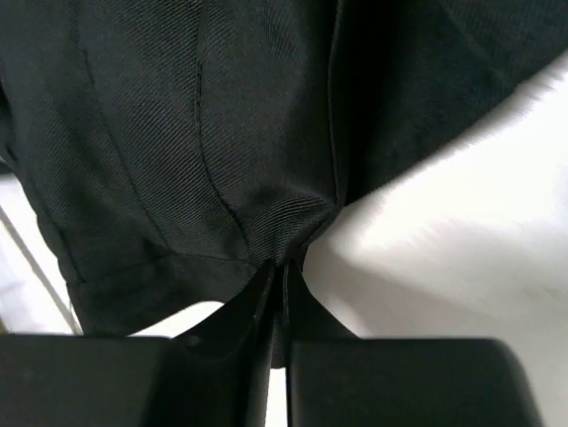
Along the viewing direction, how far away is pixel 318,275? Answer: Roughly 16.3 centimeters.
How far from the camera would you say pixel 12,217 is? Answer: I'd say 54.5 centimeters.
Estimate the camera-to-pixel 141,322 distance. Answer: Roughly 23.8 centimeters.
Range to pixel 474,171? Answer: Pixel 474,171 sits about 10.7 centimeters away.
